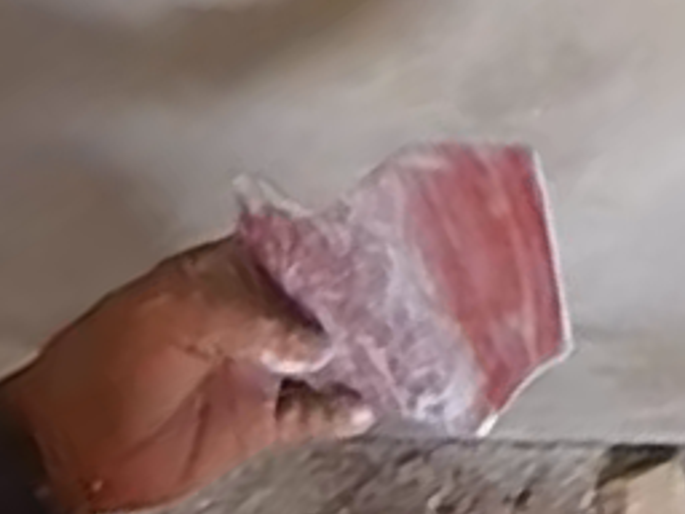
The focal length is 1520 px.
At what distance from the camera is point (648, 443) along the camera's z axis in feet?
4.800

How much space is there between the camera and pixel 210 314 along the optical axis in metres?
0.573

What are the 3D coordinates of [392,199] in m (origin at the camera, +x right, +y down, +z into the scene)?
(0.018, -0.020, 0.544)

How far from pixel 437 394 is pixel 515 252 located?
0.255ft

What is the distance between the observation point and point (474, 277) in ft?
1.765

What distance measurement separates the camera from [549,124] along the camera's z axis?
0.723 metres

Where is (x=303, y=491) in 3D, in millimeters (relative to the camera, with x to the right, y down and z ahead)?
(-35, 223, 1488)

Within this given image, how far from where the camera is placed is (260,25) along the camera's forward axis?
0.657 meters

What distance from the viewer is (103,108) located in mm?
758

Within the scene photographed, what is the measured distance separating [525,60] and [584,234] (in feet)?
0.771

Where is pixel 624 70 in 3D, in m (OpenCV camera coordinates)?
(0.125, -0.083, 0.669)

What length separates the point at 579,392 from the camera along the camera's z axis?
124.0 cm

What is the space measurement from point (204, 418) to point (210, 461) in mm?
17

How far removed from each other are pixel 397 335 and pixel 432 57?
154 millimetres

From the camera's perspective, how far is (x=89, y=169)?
2.740 ft

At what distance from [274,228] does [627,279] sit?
0.420m

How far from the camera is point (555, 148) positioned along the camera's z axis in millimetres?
748
